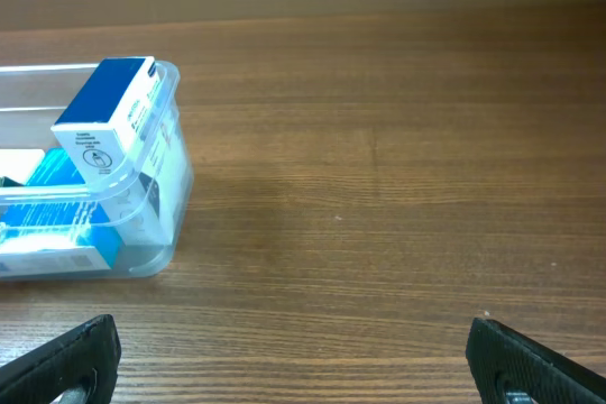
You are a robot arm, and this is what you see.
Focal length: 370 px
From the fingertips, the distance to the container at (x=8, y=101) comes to 12.0 in.
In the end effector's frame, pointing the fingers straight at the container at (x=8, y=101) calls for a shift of 8.8 in to the left and 1.0 in up.
